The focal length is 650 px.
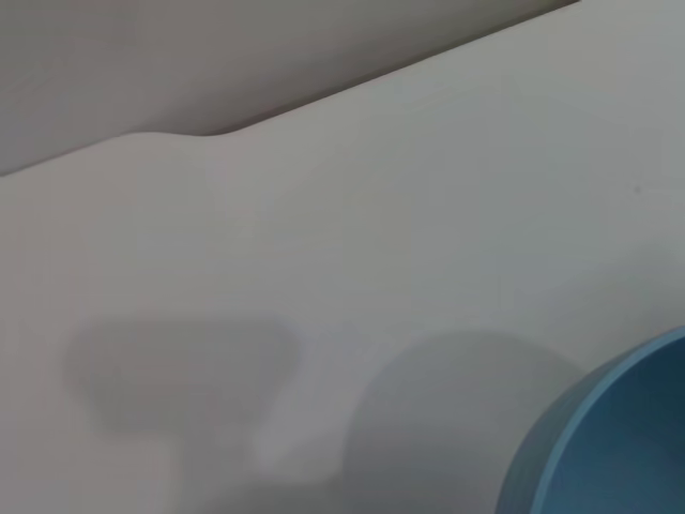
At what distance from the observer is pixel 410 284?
336mm

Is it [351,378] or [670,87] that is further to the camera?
[670,87]

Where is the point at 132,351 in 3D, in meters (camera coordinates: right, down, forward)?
(-0.098, 0.044, 0.315)

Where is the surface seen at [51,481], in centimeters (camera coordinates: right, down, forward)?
(-12.3, 9.6, 28.5)

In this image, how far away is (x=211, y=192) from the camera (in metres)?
0.361

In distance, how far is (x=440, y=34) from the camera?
46.1cm

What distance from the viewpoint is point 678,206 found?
38.4 centimetres

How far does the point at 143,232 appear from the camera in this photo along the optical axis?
0.347m

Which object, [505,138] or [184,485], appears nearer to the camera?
[184,485]

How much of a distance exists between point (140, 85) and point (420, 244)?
0.184 metres

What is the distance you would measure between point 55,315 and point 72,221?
55mm

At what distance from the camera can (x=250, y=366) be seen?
311mm

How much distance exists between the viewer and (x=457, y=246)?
350mm

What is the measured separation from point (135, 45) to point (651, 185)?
30.4cm

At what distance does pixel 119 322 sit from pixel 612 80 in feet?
1.123

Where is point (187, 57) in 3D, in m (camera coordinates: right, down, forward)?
(-0.084, -0.116, 0.374)

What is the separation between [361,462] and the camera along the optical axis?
0.290m

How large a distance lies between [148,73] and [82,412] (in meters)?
0.190

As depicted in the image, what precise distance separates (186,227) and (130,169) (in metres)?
0.052

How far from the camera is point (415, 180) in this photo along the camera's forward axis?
37.0 cm
